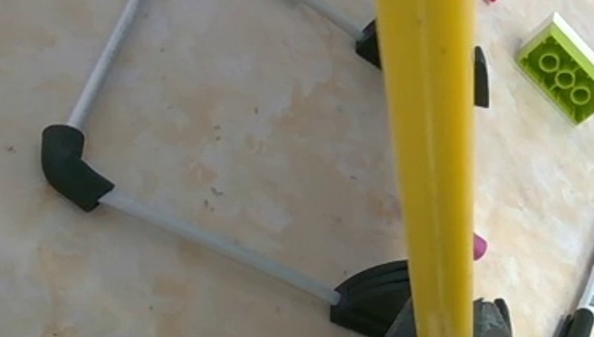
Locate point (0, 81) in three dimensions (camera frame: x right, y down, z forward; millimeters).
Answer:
(-84, -24, 226)

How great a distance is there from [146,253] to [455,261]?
161 millimetres

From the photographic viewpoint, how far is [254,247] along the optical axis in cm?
24.1

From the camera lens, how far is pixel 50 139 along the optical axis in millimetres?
219

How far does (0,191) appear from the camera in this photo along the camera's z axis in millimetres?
206

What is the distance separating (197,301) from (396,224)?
4.00 inches

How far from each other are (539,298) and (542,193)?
80mm

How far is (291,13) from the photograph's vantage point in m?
0.331

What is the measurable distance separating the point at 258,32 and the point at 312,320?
132 millimetres

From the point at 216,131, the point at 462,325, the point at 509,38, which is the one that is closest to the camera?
the point at 462,325

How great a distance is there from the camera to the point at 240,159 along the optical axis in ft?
0.854

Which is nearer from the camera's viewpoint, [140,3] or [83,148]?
[83,148]

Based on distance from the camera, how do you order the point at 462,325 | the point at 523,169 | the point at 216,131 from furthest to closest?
the point at 523,169
the point at 216,131
the point at 462,325

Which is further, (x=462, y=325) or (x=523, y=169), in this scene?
(x=523, y=169)

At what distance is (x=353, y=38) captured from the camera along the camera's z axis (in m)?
0.349

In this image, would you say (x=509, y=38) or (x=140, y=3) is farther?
(x=509, y=38)

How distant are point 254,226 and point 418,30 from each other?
199mm

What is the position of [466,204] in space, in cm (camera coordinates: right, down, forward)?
(1.6, 0.3, 6.5)

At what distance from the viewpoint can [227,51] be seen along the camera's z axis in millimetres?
290

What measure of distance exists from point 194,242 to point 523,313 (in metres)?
0.161

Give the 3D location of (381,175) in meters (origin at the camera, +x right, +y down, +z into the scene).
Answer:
(0.038, 0.003, 0.301)

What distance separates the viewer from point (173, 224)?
227 mm

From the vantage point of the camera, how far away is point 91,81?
241 millimetres
